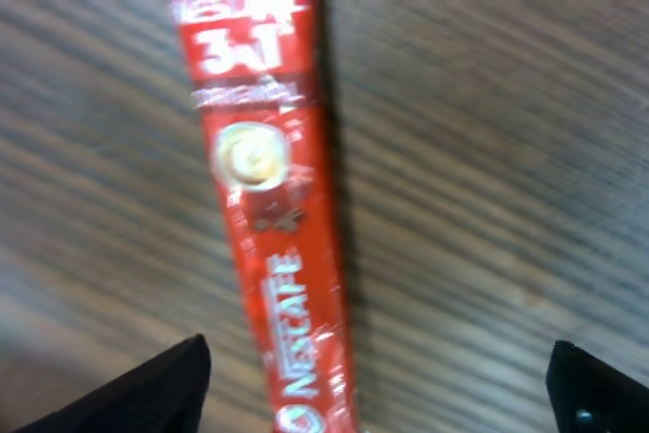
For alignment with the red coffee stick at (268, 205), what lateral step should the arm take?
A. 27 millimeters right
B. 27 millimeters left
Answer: B
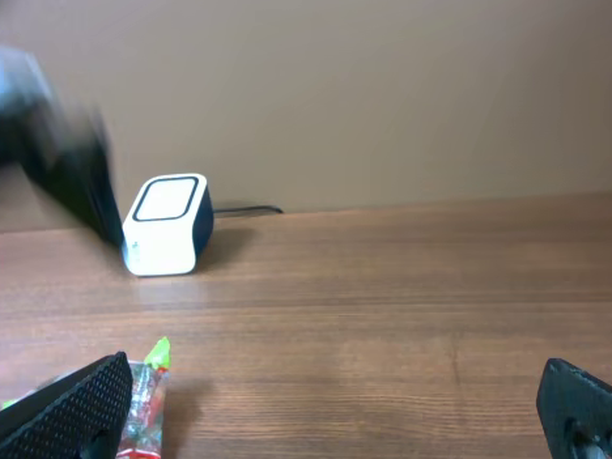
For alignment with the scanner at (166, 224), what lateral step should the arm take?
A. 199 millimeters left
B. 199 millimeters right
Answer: A
